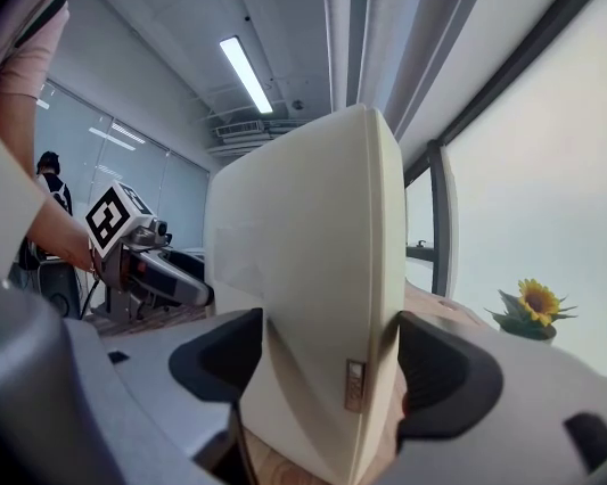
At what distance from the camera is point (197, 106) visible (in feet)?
8.691

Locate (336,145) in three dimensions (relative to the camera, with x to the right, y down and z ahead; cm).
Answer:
(1.7, -5.2, 8.1)

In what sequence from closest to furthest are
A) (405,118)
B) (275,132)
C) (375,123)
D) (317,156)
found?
(375,123)
(317,156)
(405,118)
(275,132)

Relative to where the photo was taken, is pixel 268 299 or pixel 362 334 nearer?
pixel 362 334

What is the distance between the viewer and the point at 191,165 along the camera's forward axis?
2990 mm

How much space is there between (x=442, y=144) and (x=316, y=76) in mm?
2125

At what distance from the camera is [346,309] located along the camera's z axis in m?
0.076

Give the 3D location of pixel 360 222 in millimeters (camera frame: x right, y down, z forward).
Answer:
(25, -9, 74)

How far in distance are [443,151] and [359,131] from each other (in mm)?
1477

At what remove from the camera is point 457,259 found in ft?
2.994

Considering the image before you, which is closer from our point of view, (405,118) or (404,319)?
(404,319)

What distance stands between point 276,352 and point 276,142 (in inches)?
5.54

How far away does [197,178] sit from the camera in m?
3.196

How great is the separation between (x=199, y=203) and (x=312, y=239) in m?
4.000

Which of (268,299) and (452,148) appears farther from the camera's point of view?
(452,148)

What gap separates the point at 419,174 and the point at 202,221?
390.6 cm

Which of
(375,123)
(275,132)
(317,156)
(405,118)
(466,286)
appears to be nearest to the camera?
(375,123)

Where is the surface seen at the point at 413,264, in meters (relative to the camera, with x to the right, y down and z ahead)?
(1.167, 0.258, 1.610)

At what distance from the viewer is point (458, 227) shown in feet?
2.940

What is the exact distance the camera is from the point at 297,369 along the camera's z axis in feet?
0.315

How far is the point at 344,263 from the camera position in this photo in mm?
78

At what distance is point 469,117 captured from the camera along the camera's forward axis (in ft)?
1.898

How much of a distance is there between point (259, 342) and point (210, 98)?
3.904 metres
